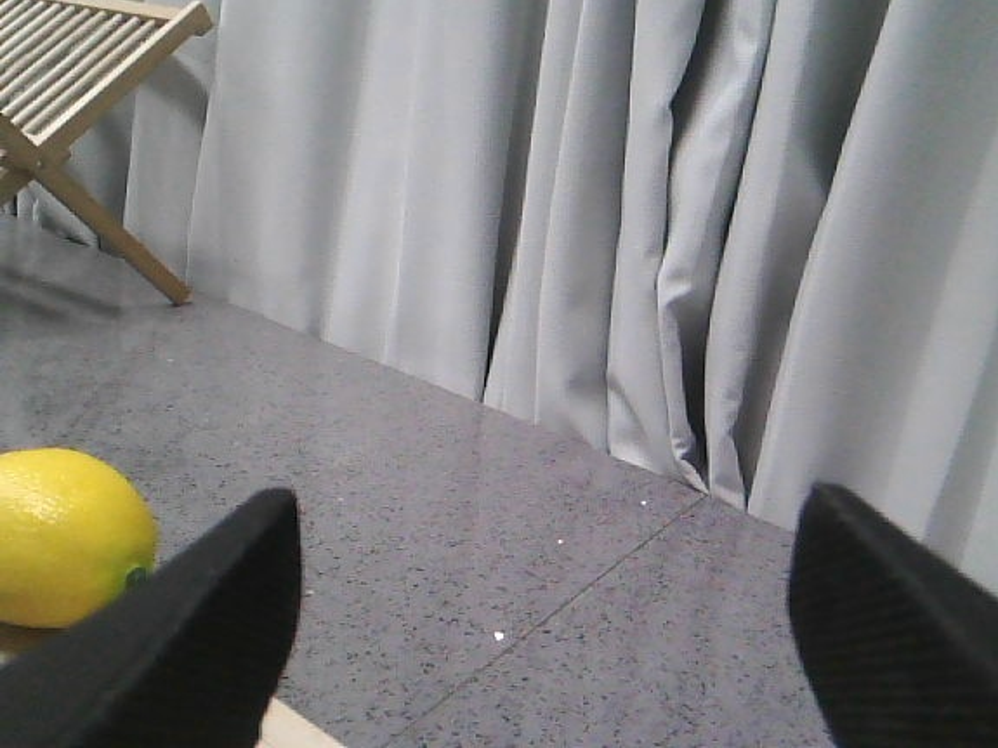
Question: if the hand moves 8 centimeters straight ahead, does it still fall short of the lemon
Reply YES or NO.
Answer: YES

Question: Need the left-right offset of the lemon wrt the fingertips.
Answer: 17.0 centimeters to the left

